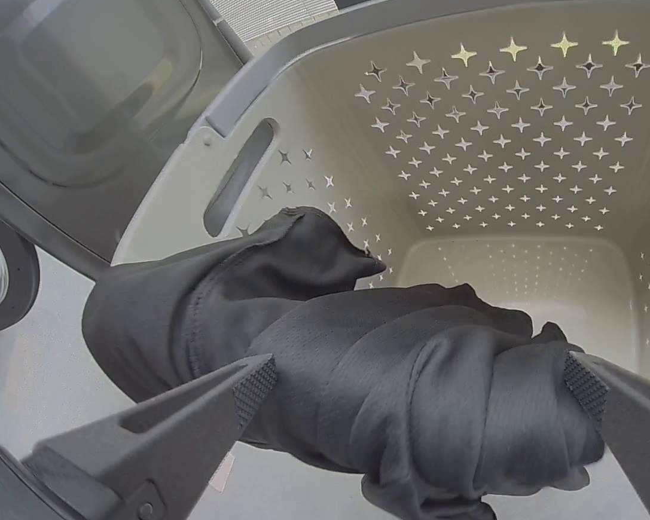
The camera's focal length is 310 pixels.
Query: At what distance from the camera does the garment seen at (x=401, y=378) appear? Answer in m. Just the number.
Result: 0.096
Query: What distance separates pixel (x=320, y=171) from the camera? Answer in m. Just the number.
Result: 0.312
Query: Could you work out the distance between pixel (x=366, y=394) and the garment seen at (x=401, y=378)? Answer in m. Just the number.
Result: 0.013
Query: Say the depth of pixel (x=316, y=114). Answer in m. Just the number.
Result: 0.283
